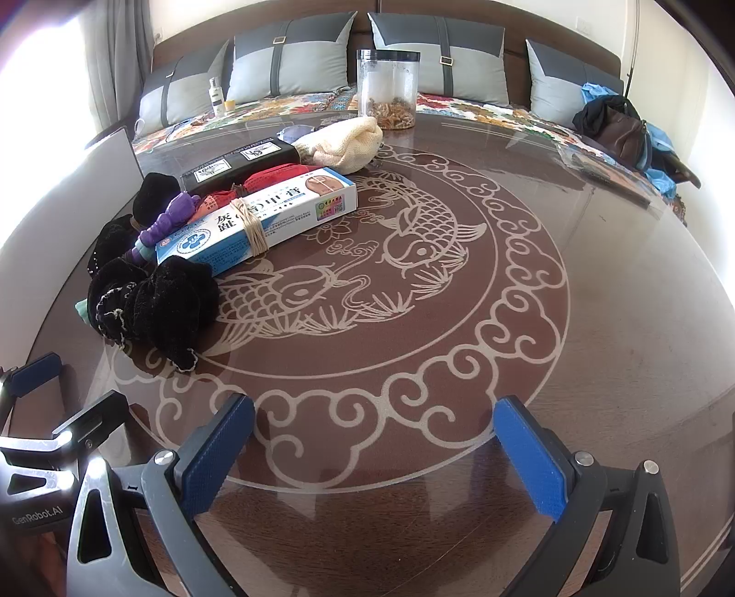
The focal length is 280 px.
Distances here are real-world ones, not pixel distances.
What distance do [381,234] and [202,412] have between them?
0.489ft

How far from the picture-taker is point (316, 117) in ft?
1.248

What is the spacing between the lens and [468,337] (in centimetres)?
13.6

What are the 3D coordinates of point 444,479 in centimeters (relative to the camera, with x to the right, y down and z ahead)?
(2.9, 6.5, 9.7)

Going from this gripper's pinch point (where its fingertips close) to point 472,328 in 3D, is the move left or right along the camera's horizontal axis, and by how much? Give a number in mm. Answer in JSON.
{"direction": "right", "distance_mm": 50}

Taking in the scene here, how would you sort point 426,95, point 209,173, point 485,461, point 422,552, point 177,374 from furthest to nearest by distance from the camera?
point 426,95, point 209,173, point 177,374, point 485,461, point 422,552

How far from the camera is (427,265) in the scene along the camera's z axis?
0.543 feet

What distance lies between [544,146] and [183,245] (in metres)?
0.520

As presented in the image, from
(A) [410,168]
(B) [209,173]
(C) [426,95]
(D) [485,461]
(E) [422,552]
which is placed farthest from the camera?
(C) [426,95]

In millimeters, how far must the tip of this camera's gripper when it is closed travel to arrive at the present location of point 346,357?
22

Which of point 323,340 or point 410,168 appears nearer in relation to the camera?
point 323,340

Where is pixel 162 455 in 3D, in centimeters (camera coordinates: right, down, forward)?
(-6.6, 4.4, 6.2)

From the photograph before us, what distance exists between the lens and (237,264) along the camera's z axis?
16.7cm

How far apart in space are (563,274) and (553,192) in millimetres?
144

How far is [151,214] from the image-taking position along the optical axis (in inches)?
6.74

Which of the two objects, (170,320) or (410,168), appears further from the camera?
(410,168)

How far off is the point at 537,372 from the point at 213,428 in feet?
0.474

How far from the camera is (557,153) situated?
0.338 meters

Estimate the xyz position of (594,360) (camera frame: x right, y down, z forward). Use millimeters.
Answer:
(129, 26, 125)

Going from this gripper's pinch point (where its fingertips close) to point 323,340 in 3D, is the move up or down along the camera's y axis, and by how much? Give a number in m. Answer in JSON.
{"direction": "up", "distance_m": 0.024}

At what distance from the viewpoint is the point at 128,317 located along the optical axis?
105 mm

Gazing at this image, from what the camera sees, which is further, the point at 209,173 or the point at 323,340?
the point at 209,173

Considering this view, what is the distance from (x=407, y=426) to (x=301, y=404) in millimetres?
46

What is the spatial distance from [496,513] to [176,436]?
147 mm

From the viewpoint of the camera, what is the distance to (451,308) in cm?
14.7

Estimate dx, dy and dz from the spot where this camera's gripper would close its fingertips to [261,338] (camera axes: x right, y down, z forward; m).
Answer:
(-0.057, -0.025, 0.006)

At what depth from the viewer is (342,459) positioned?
10.3 centimetres
